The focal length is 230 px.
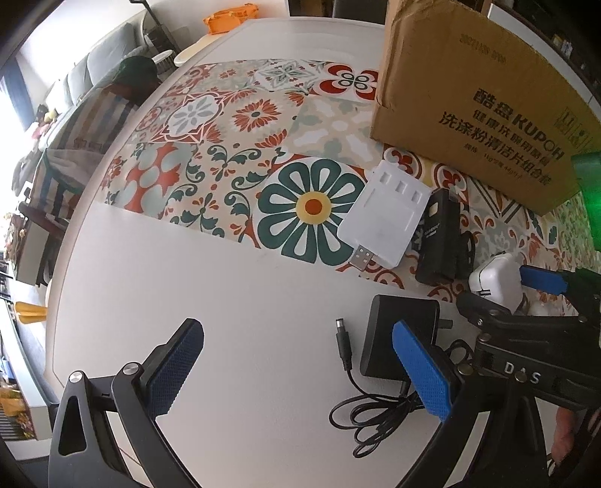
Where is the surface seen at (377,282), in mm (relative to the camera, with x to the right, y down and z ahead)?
(56, 20, 157)

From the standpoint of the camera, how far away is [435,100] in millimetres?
116

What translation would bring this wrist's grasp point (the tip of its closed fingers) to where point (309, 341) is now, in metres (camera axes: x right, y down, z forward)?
(0.008, 0.024, 0.019)

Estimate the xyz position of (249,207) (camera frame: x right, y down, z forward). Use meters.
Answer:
(-0.039, -0.039, 0.181)

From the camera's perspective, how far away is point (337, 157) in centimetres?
18.8

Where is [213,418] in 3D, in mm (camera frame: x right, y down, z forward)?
(-65, 126, 137)

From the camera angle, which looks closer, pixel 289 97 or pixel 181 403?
pixel 181 403

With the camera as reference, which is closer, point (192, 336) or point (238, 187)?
point (192, 336)

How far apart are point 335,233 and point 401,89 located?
0.123 m

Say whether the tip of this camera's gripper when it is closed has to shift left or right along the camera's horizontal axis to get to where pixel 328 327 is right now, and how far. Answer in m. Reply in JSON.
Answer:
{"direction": "right", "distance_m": 0.021}

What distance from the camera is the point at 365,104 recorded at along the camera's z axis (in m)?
0.208

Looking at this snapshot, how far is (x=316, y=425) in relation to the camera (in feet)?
0.430

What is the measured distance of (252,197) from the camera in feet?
0.601

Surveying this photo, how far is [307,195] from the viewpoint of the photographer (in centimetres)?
17.9

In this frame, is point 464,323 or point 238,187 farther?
point 238,187

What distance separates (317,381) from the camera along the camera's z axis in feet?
0.464

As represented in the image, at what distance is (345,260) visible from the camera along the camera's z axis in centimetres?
16.3

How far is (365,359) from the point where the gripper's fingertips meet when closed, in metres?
0.051

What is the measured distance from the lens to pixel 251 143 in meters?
0.201

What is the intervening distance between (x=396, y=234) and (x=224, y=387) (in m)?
0.165

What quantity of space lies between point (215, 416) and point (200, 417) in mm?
14

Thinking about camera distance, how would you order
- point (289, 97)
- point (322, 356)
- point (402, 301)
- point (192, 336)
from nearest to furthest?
point (192, 336) < point (402, 301) < point (322, 356) < point (289, 97)

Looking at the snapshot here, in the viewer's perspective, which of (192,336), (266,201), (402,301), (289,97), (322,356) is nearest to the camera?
(192,336)

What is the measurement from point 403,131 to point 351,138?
5.2 centimetres

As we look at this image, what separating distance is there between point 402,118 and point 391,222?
0.089 meters

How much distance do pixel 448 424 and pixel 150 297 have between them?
0.211 meters

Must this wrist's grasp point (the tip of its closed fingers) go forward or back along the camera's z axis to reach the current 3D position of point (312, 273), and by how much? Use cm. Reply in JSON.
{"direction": "forward", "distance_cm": 3.2}
